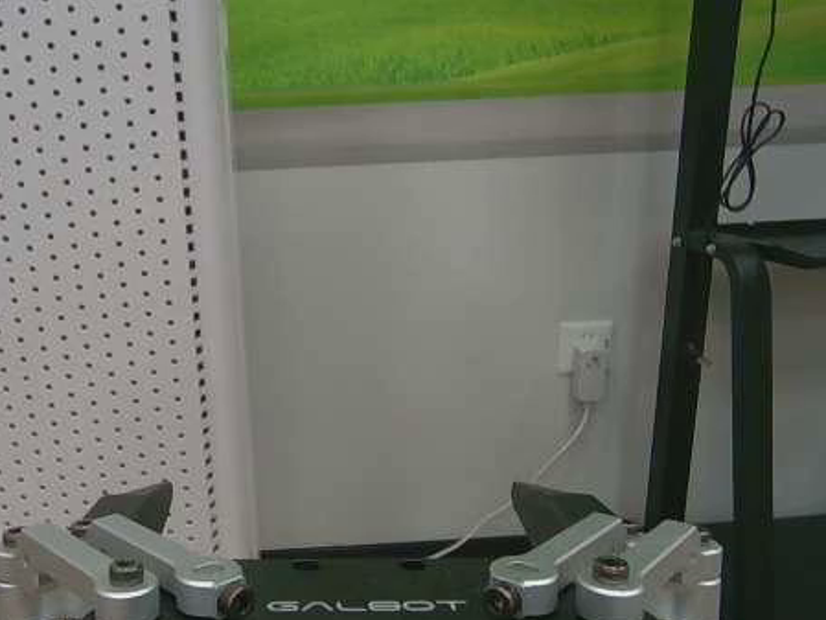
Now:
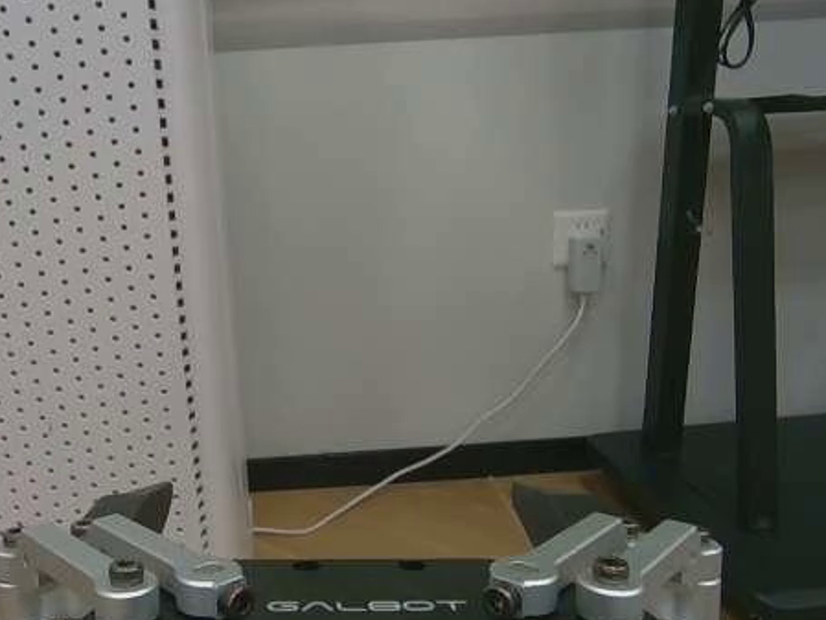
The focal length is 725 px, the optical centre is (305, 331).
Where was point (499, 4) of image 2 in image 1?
[510, 129]
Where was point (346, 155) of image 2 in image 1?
[359, 268]
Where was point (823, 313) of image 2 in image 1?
[820, 419]
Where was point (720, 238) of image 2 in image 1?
[721, 348]
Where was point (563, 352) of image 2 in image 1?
[567, 454]
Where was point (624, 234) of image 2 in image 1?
[628, 344]
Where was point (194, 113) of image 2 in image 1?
[223, 316]
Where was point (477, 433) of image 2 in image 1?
[484, 529]
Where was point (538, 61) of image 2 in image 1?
[546, 182]
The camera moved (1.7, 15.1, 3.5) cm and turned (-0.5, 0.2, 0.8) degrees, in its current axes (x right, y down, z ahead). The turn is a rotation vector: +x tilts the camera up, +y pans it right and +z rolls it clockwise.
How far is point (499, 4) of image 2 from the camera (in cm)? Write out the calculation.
In image 1: (510, 129)
Lens distortion: small
Without the rotation = (510, 129) rotated by (0.5, -0.2, -0.8) degrees = (505, 120)
Shift in y = 120 − 4 = 116 px
Pixels from centre = 120 − 331 = -211 px
Depth = (focal length × move down − pixels from centre × move ahead) / shift = (725 × 15.1 − (-211) × 3.5) / 116 = (10947.5 − (-738.5)) / 116 = 11686 / 116 = 100.7 cm
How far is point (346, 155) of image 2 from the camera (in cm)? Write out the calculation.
In image 1: (359, 268)
Lens distortion: small
Without the rotation = (359, 268) rotated by (0.5, -0.2, -0.8) degrees = (356, 261)
Shift in y = 261 − 155 = 106 px
Pixels from centre = 261 − 331 = -70 px
Depth = (focal length × move down − pixels from centre × move ahead) / shift = (725 × 15.1 − (-70) × 3.5) / 106 = (10947.5 − (-245)) / 106 = 11192.5 / 106 = 105.6 cm
